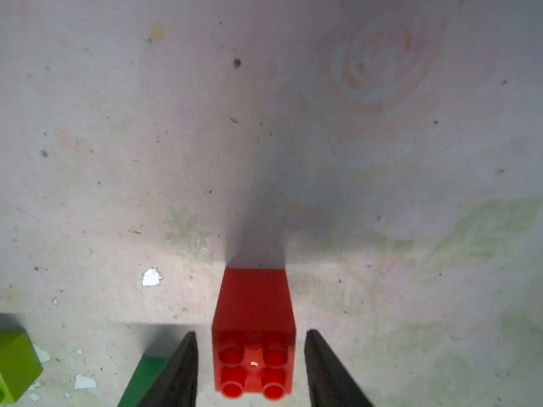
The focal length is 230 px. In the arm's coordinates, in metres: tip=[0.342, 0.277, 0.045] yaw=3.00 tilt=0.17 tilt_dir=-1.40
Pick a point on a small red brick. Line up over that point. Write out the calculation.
Small red brick: pixel (252, 305)
Where the gripper would land: (248, 339)
Offset right in the picture ≈ 0.001 m
Offset up in the picture ≈ 0.012 m
Picture right, in the arm's axes = (cos(yaw), sin(yaw)) = (cos(3.00), sin(3.00)) = (-0.990, 0.141)
Picture up, in the arm's axes = (-sin(yaw), cos(yaw)) = (-0.141, -0.990)
Move = offset right × picture right + offset up × picture up = 0.001 × (-0.990, 0.141) + 0.012 × (-0.141, -0.990) = (-0.003, -0.012) m
Target = tip + move = (0.342, 0.277) + (-0.003, -0.012) = (0.339, 0.265) m
Distance to move = √((-0.003)² + (-0.012)²) = 0.012 m
Lined up before moving (within 0.02 m)? 0.012 < 0.02, so yes
